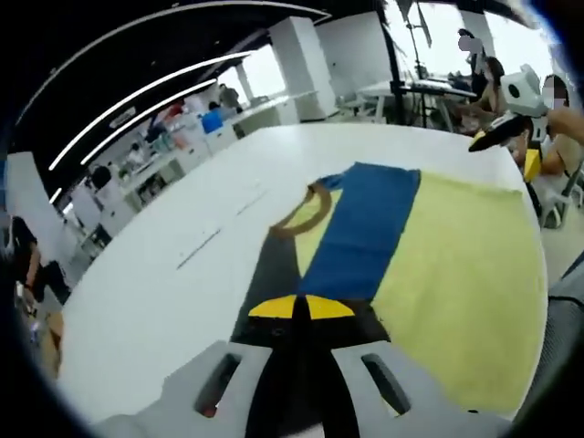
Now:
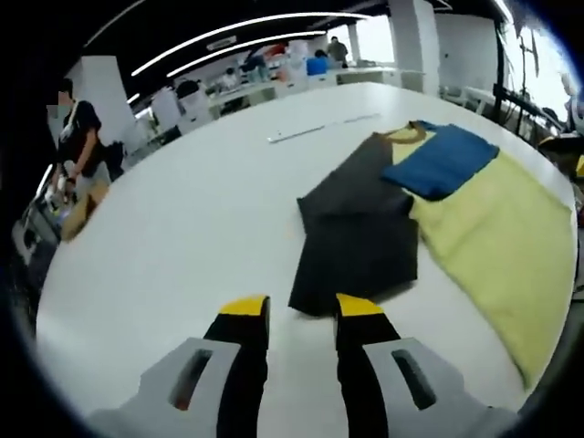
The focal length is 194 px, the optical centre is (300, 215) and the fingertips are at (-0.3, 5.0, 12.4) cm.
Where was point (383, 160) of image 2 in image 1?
[290, 272]
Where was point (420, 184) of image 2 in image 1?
[342, 291]
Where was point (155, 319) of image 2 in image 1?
out of view
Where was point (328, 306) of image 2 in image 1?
out of view
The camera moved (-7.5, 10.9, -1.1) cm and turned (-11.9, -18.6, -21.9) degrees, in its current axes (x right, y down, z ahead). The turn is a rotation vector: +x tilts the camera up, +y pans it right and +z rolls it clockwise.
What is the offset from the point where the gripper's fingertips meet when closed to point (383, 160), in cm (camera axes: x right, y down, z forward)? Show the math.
Same point in image 1: (290, 272)
Lens distortion: too large to triangulate
Depth ≈ 25.8 cm
Right of the camera ≈ 12.3 cm
Down from the camera ≈ -8.2 cm
Offset = (right, down, depth) − fingertips = (12.3, -8.2, 25.8) − (-0.3, 5.0, 12.4) = (12.6, -13.2, 13.4) cm
Would closing now pinch that exact spot? no
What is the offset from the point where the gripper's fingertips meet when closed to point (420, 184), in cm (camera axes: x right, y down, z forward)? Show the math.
Same point in image 1: (342, 291)
Lens distortion: too large to triangulate
Depth ≈ 20.2 cm
Right of the camera ≈ 14.7 cm
Down from the camera ≈ -3.8 cm
Offset = (right, down, depth) − fingertips = (14.7, -3.8, 20.2) − (-0.3, 5.0, 12.4) = (15.0, -8.8, 7.8) cm
Would closing now pinch that exact spot? no
